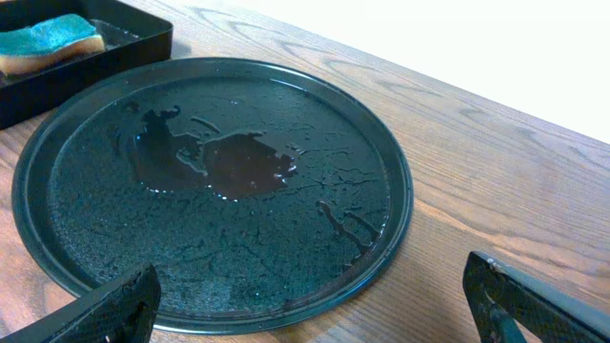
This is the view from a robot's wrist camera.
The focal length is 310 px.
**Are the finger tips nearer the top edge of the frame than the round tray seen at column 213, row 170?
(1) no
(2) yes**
(1) no

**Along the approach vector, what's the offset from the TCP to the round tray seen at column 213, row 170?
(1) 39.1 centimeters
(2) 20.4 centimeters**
(2) 20.4 centimeters

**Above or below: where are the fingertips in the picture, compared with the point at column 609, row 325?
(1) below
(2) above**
(2) above

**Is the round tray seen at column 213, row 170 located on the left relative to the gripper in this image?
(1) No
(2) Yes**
(2) Yes

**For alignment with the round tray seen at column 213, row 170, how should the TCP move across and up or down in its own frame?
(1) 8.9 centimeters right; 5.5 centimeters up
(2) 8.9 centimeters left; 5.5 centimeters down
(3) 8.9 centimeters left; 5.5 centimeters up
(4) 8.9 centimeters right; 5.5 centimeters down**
(2) 8.9 centimeters left; 5.5 centimeters down

